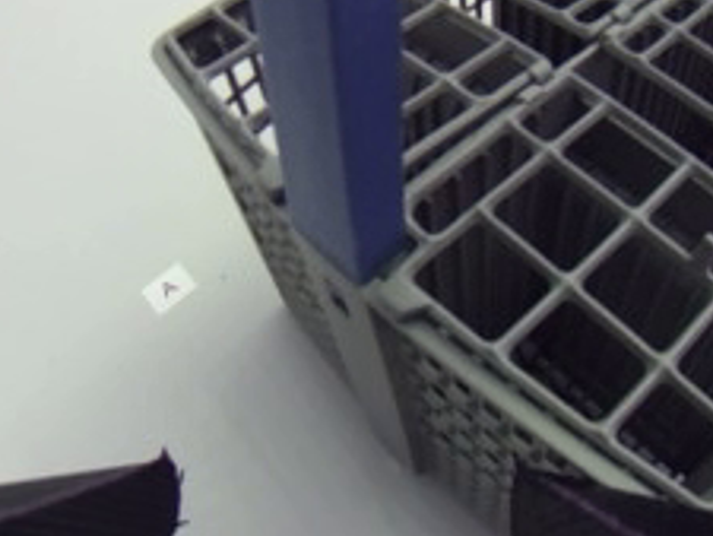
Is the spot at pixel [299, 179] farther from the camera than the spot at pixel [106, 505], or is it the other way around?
The spot at pixel [299, 179]

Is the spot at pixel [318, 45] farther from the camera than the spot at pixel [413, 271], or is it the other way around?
The spot at pixel [413, 271]

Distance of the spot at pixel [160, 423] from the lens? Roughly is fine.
23cm

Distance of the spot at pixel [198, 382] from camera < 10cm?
No

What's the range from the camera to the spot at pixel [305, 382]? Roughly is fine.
24cm

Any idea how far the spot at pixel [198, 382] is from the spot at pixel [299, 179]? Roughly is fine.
15cm

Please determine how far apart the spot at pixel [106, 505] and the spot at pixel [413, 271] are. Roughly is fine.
6cm

